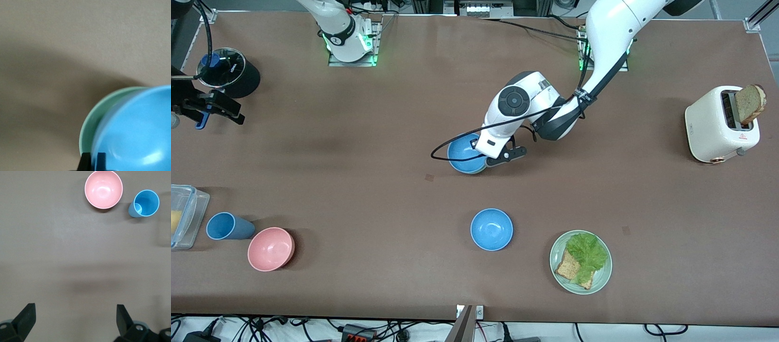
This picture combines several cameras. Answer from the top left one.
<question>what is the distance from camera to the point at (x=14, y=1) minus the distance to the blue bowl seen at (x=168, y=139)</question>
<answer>Just about 1.8in.</answer>
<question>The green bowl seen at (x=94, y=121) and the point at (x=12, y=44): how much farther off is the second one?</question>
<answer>By about 1.4in.</answer>
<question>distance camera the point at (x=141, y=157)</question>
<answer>The point at (x=141, y=157) sits about 7.1in away.</answer>
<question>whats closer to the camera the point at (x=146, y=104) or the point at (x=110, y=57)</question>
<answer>The closer one is the point at (x=146, y=104).</answer>
